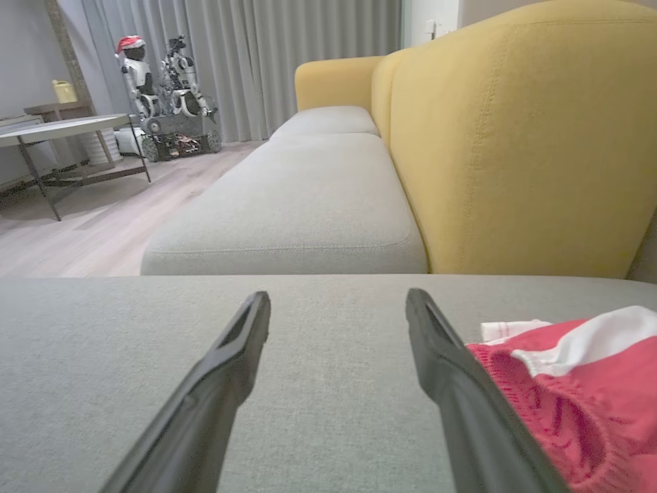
[request] Is the spot at (302, 346) farther from the camera than the spot at (202, 402)? (yes/no)
[reply] yes
[request] Is the spot at (593, 35) farther from the camera than the spot at (177, 26)? (yes/no)
[reply] no
[request] Is the spot at (118, 263) farther from the camera than the spot at (486, 136)? (yes/no)
[reply] yes
[request] Would you say the spot at (635, 226) lies more than 300mm from where the camera is? (yes/no)
[reply] yes
[request] In the actual world, the spot at (302, 346) is how far from the spot at (202, 402)?
[reply] 249mm
